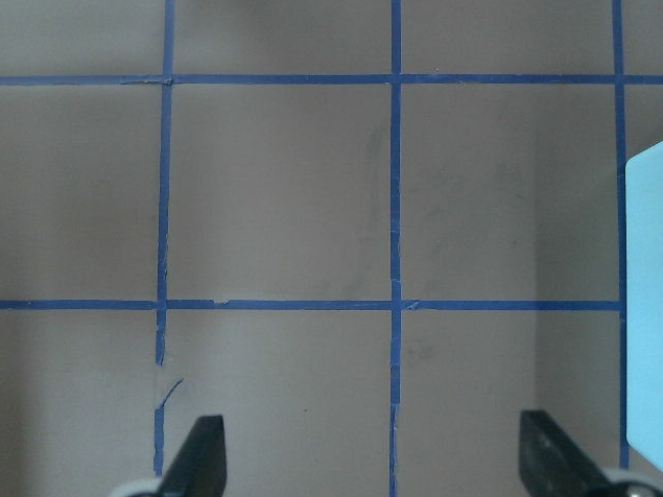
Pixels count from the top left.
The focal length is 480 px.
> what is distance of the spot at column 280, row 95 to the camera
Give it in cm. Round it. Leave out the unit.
51
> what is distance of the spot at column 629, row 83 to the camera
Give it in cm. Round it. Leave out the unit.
51
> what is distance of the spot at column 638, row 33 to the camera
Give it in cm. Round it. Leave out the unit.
51
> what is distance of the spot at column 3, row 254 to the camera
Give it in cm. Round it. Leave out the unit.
51
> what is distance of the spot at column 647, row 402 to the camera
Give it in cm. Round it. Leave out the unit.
46
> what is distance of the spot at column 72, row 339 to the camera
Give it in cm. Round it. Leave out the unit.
51
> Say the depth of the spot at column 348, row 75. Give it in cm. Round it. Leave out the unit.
51
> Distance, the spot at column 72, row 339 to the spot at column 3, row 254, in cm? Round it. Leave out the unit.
12
